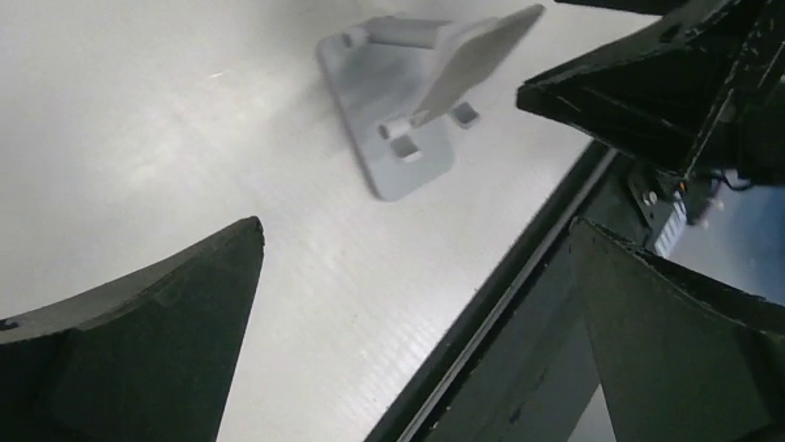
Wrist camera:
<question>Forward distance along the gripper's axis, fingertips to the grey stand at (391, 130)? No need to be exact.</question>
<answer>around 6 in</answer>
<question>The gripper must shift which way to line up with the grey stand at (391, 130), left or right?</question>
<answer>left</answer>
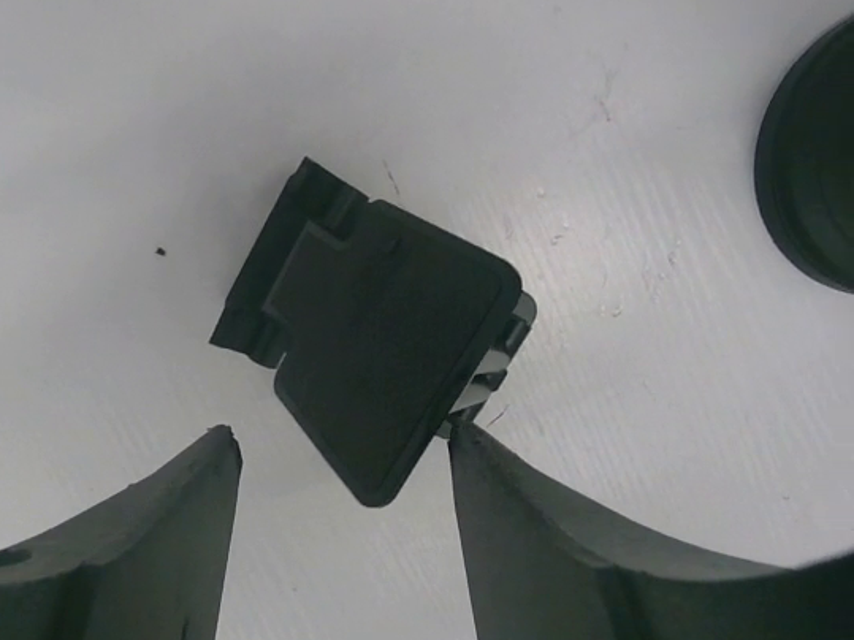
<question>Forward distance along the gripper's axis, fingertips to the phone? No need to be exact.</question>
<answer>around 1 in</answer>
<question>The gripper must shift which way to line up with the black round disc, left or right?</question>
<answer>right</answer>
